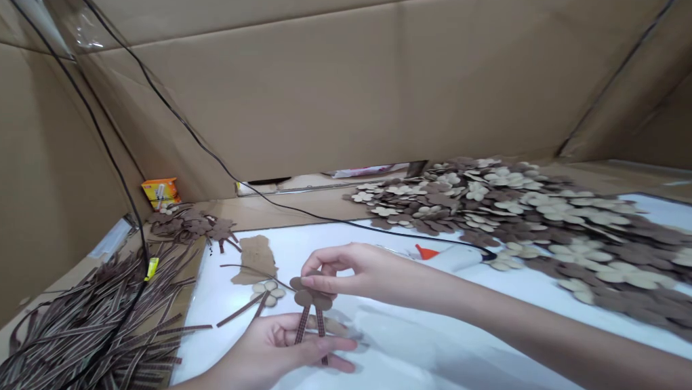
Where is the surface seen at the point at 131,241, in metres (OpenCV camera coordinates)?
(-0.432, 0.132, 0.315)

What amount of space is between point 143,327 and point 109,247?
0.843 ft

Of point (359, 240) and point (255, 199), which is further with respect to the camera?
point (255, 199)

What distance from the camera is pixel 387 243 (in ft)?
1.373

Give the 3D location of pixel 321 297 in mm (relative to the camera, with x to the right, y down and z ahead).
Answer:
(-23, 131, 211)

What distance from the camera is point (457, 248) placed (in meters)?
0.394

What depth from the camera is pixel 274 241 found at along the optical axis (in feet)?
1.246

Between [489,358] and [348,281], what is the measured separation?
176 mm

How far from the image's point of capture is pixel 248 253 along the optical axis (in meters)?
0.341

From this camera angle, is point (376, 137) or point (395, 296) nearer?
point (395, 296)

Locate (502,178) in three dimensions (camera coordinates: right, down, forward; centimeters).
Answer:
(26.7, -4.0, 56.0)

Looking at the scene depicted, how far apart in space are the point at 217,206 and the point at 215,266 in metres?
0.238

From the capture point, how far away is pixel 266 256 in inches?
13.29

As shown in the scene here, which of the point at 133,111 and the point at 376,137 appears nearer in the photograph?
the point at 133,111

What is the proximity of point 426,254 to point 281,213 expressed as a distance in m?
0.267

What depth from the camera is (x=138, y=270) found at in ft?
0.813

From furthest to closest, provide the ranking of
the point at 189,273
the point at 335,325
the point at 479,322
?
the point at 189,273
the point at 335,325
the point at 479,322

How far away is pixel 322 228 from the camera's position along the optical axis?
43.3 cm

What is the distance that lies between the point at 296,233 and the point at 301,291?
205 millimetres

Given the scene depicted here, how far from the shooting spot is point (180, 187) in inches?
17.82

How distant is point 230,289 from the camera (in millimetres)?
268

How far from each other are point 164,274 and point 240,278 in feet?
0.410

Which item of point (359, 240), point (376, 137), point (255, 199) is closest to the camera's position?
point (359, 240)
